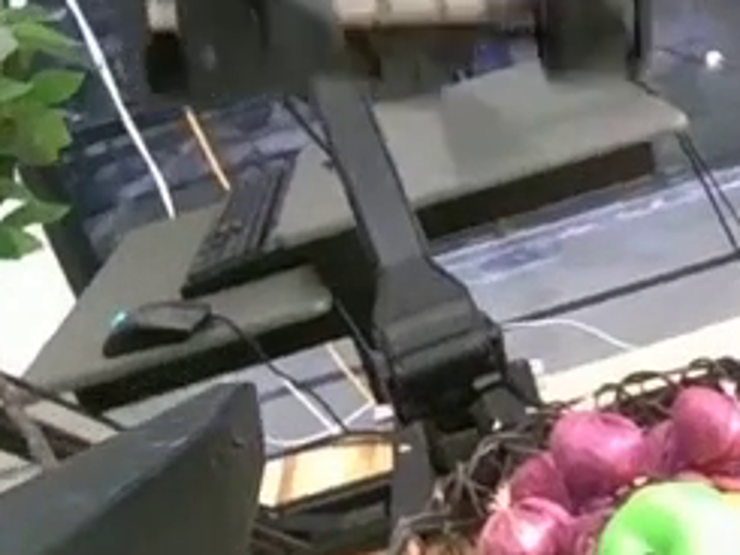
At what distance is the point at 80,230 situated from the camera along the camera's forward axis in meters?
3.734

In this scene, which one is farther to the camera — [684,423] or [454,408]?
[454,408]

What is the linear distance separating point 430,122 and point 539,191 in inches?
14.05

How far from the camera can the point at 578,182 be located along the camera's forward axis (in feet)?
3.406

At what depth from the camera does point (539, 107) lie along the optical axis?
4.121 feet

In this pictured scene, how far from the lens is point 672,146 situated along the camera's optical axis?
1.027 metres

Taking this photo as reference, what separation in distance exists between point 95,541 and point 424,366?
59.0 centimetres

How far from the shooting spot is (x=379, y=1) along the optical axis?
0.311m

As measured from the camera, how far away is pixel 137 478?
83 mm

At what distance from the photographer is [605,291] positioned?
10.176 ft

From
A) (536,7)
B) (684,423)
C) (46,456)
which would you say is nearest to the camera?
(536,7)

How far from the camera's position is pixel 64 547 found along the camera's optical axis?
73 millimetres

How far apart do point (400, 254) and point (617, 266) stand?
2.689m

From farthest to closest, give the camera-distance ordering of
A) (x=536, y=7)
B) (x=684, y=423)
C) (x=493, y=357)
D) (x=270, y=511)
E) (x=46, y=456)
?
(x=270, y=511) > (x=493, y=357) > (x=46, y=456) > (x=684, y=423) > (x=536, y=7)

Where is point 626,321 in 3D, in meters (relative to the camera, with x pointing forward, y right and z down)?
(2.855, 0.772, 0.131)

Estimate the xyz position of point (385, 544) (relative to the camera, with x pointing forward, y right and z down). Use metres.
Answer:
(0.711, 0.014, 0.190)

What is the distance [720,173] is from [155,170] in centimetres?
211.1

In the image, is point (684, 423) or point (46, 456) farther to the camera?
point (46, 456)

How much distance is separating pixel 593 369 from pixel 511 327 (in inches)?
89.17

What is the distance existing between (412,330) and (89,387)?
1.636ft

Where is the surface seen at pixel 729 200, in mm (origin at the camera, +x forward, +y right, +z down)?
(3467, 1335, -286)

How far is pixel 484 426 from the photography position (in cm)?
67.4

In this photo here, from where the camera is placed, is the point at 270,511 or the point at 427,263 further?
the point at 270,511
